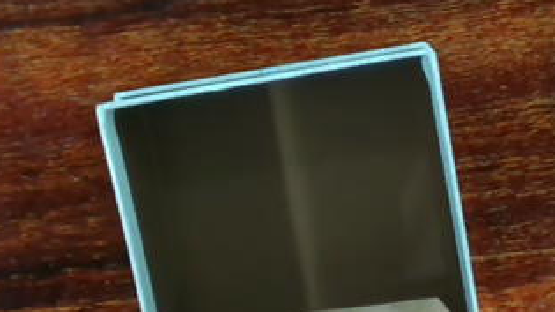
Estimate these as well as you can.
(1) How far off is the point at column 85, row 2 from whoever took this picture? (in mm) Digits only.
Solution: 429
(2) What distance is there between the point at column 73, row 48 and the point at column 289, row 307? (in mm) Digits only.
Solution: 177
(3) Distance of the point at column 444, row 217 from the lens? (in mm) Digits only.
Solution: 388
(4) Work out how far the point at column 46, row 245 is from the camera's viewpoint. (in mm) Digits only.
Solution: 442
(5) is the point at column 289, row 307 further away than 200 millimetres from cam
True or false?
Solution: true
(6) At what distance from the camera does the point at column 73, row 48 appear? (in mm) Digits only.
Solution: 432
